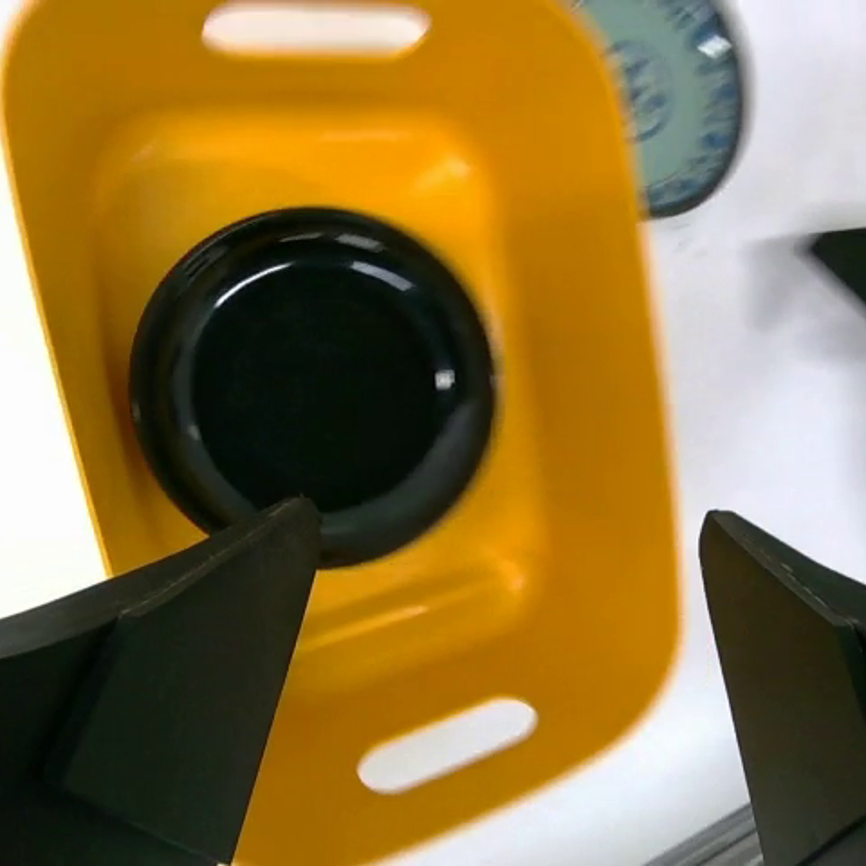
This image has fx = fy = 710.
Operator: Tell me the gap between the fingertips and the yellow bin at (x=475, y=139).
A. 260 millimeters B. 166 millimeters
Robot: A.
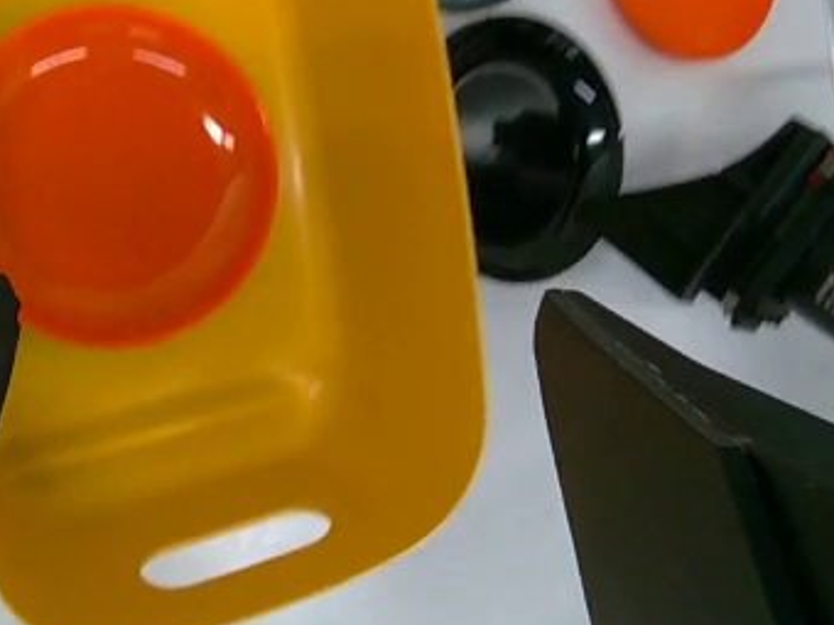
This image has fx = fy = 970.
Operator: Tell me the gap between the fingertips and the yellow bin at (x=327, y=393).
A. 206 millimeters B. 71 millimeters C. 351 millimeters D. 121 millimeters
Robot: C.
